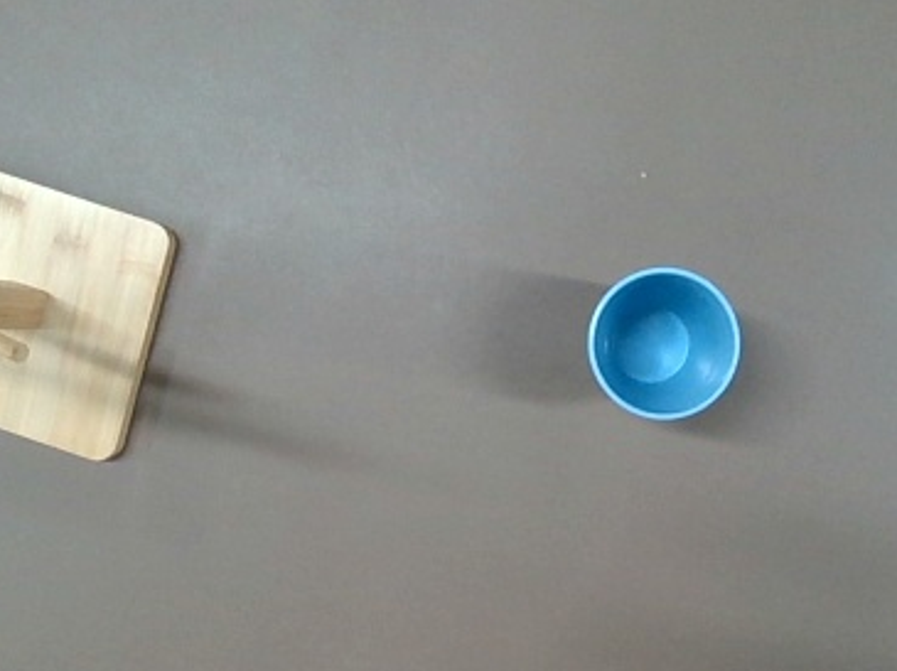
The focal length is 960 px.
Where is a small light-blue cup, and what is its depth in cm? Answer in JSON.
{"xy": [667, 330], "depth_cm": 60.0}
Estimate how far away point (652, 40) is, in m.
0.582
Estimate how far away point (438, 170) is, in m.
0.600
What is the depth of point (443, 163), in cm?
59.9
